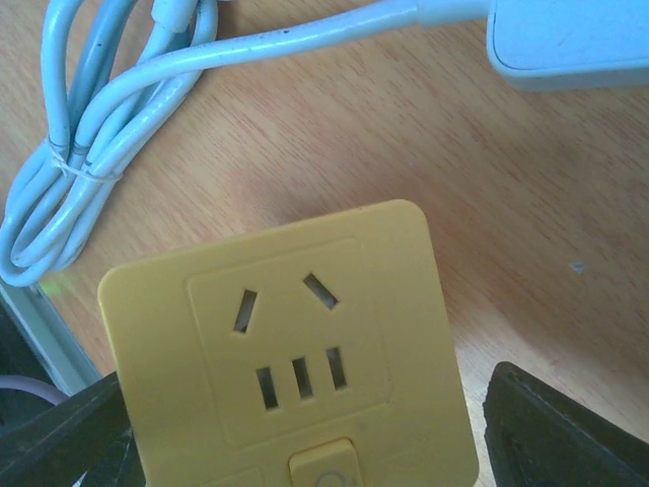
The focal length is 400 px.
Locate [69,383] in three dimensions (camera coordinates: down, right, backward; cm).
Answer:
(8.1, -14.4, -22.6)

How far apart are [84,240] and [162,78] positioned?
10.0 cm

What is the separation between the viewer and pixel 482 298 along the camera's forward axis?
114 mm

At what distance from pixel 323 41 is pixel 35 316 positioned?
236mm

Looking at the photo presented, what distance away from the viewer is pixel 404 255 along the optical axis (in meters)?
0.07

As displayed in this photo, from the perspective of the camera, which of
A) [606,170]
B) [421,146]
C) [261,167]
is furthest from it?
[261,167]

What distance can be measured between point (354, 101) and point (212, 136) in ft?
0.20

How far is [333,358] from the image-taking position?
0.07 m

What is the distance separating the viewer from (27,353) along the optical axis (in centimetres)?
23.8

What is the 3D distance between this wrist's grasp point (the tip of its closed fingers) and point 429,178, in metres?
0.06

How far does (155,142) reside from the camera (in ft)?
0.55

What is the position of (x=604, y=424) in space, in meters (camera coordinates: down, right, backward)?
(0.029, 0.045, -0.063)

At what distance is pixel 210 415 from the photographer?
0.07 m

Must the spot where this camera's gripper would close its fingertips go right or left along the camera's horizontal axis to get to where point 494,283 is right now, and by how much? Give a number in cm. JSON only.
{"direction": "right", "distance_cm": 4.8}

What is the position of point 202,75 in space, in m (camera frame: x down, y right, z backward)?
(-0.062, -0.045, -0.150)

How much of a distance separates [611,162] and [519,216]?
0.93 inches

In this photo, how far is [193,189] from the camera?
0.529 ft

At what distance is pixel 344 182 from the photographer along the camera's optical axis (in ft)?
0.42

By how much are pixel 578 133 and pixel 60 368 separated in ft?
0.89

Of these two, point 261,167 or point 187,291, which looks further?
point 261,167

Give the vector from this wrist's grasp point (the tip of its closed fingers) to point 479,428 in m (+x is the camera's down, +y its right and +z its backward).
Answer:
(0.023, 0.047, -0.025)

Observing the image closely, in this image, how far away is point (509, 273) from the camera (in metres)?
0.11

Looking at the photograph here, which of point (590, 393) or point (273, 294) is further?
point (590, 393)

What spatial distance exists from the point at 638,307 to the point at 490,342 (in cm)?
3.6

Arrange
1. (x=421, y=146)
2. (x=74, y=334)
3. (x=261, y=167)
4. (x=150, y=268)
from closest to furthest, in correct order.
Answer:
(x=150, y=268)
(x=421, y=146)
(x=261, y=167)
(x=74, y=334)

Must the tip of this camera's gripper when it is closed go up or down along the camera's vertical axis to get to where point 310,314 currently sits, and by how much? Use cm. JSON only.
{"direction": "up", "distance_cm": 2.1}

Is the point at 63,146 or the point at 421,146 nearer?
the point at 421,146
